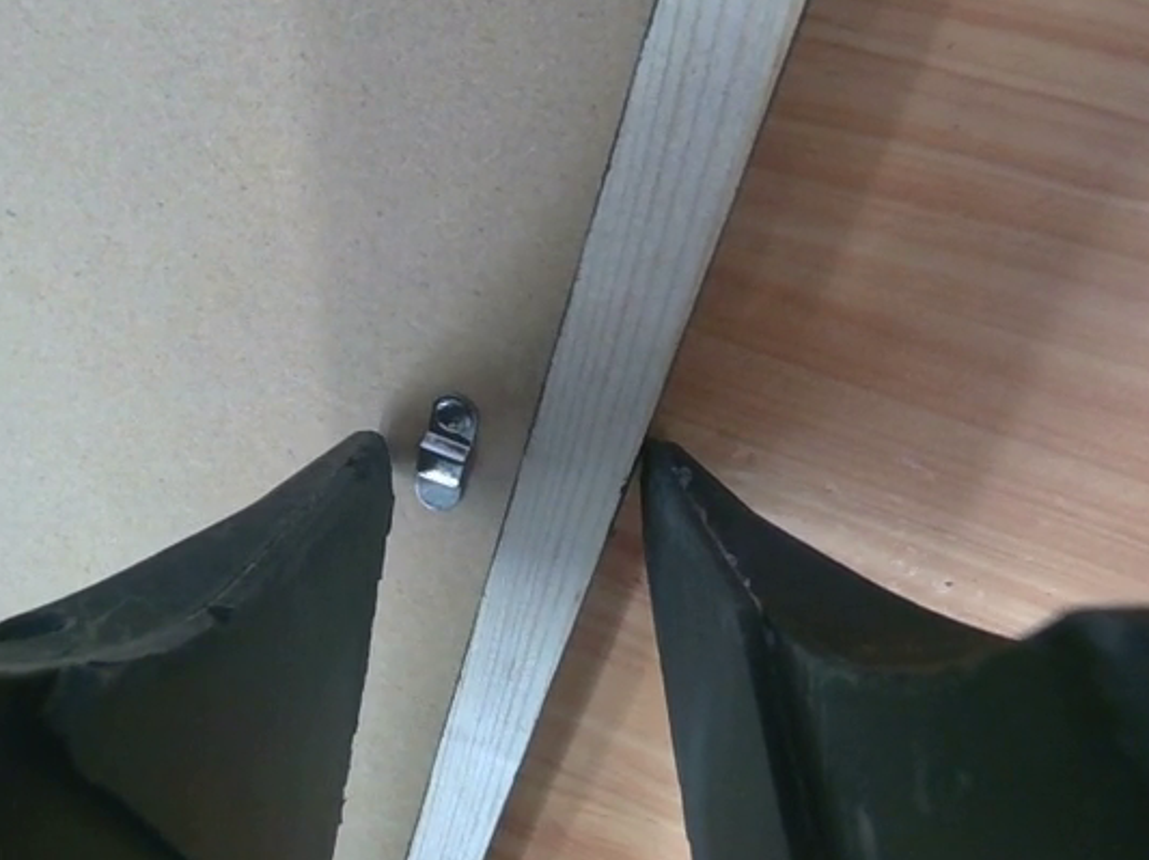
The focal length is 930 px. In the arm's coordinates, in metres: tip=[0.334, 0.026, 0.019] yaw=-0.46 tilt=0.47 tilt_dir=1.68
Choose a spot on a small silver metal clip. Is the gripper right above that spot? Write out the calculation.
Small silver metal clip: pixel (447, 447)
Where the gripper would land: (518, 457)
Gap right in the picture ~ -0.012 m
Gap up in the picture ~ 0.001 m
Picture right, in the arm's axes = (cos(yaw), sin(yaw)) = (cos(-0.46), sin(-0.46)) = (0.896, -0.444)
Picture up, in the arm's axes = (-sin(yaw), cos(yaw)) = (0.444, 0.896)
Move = gap right * picture right + gap up * picture up = -0.012 * (0.896, -0.444) + 0.001 * (0.444, 0.896) = (-0.010, 0.006) m
Target = tip + move = (0.334, 0.026) + (-0.010, 0.006) = (0.324, 0.032) m
Length of the move = sqrt((-0.010)**2 + 0.006**2) = 0.012 m
Lined up (within 0.02 m)? 0.012 < 0.02, so yes
